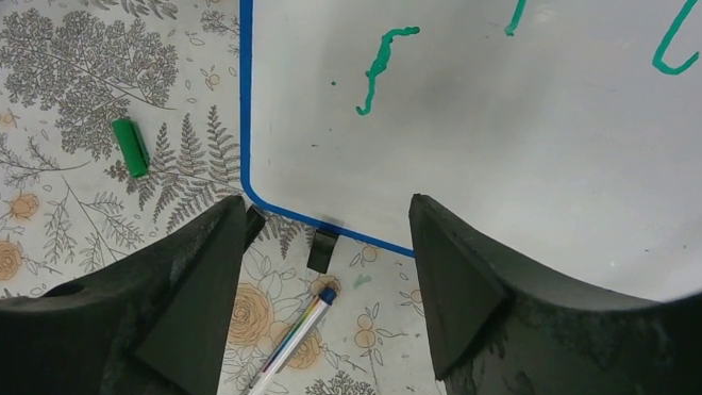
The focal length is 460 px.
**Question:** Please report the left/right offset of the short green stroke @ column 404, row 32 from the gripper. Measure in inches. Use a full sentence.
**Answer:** Laterally, the short green stroke @ column 404, row 32 lies away from the gripper tips by 1.2 in right.

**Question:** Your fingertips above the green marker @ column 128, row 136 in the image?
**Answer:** No.

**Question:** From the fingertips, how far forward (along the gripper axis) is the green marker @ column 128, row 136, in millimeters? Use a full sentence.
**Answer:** Only counting the approach direction, the green marker @ column 128, row 136 is forward of the fingertip plane by 125 mm.

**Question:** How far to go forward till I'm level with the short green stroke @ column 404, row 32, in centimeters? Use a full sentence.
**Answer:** The axial distance from the jaws to the short green stroke @ column 404, row 32 is 7.6 cm.

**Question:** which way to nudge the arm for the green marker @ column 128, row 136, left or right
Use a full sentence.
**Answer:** Horizontally, the green marker @ column 128, row 136 is offset from the gripper to the left.

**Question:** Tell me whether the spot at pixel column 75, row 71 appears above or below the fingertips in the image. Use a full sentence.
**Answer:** In the image, the spot at pixel column 75, row 71 is above the fingertips.

